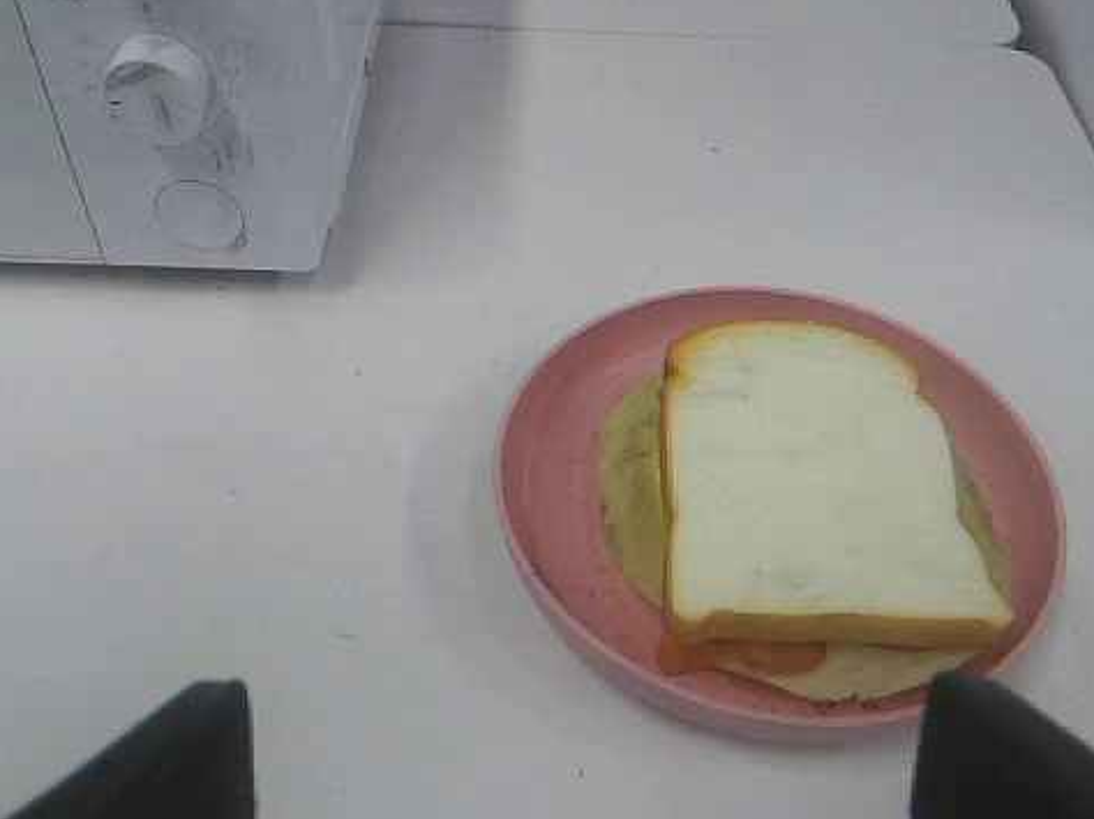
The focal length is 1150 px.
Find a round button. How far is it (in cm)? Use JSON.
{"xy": [199, 215], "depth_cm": 48.6}
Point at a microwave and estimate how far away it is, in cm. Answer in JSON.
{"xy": [61, 107], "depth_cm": 44.8}
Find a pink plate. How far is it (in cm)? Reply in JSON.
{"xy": [548, 487], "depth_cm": 45.0}
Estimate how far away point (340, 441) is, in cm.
46.9
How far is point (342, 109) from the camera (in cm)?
54.9
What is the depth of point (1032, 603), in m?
0.396
